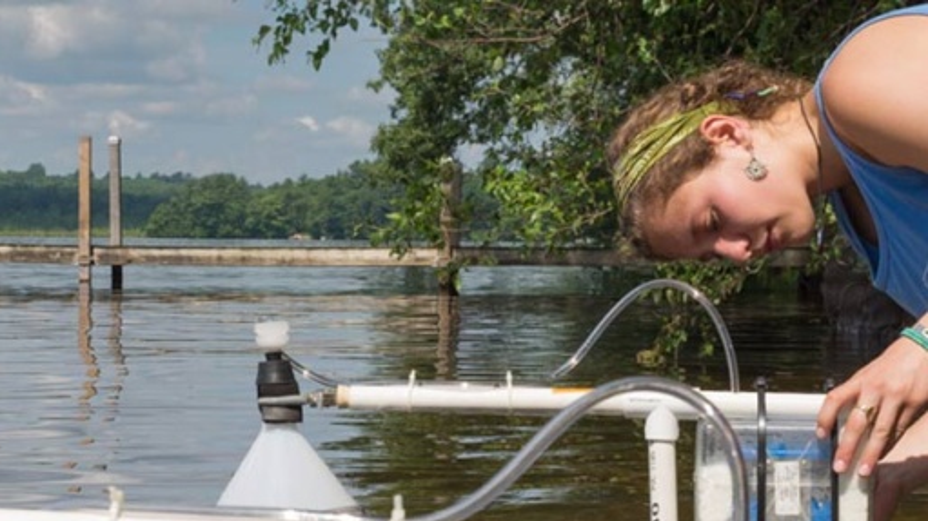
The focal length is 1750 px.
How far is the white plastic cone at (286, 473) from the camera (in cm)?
463.3
